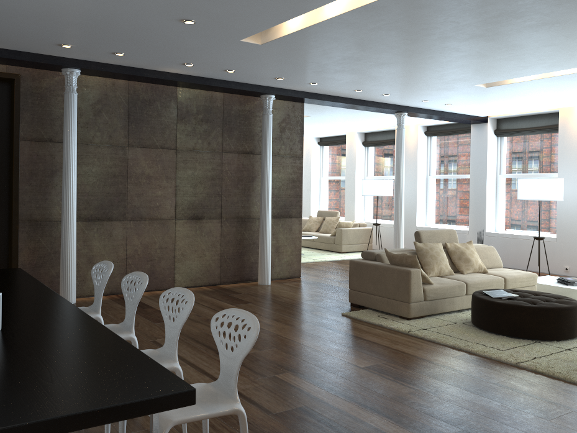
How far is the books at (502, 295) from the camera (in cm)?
591.4
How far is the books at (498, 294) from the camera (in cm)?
591.4
